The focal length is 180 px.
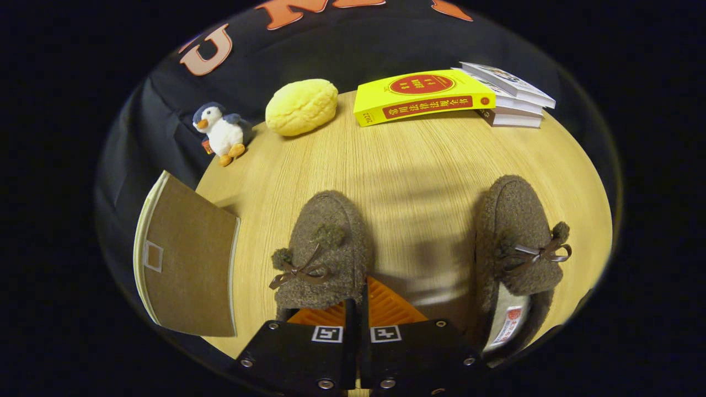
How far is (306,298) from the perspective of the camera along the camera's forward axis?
102 millimetres

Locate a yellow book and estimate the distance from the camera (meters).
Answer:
(422,97), 0.229 meters

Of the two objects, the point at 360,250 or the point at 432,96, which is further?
the point at 432,96

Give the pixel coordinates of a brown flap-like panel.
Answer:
(187, 258)

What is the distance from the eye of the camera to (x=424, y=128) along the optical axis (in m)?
0.260

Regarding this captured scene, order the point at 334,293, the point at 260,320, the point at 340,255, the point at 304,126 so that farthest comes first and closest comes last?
the point at 304,126, the point at 260,320, the point at 340,255, the point at 334,293

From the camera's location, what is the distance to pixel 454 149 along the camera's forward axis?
0.739ft

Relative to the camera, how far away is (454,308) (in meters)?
0.135

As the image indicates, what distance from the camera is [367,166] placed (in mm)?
257

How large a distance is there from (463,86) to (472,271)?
33.7 cm

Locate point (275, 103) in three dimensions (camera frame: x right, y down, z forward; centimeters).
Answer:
(-16.4, -23.3, 27.8)

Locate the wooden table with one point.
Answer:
(408, 165)

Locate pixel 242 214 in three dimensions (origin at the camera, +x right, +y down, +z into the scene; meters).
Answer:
(-0.218, 0.019, 0.292)

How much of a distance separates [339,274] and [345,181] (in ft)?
0.548

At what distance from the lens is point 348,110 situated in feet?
1.171

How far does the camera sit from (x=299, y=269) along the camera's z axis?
124 millimetres

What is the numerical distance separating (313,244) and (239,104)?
776 mm

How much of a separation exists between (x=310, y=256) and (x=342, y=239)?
0.096 feet

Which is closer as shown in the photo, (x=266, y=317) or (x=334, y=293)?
(x=334, y=293)

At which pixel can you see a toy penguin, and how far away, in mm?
(220,132), 351 mm

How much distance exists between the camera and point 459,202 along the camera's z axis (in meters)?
0.189
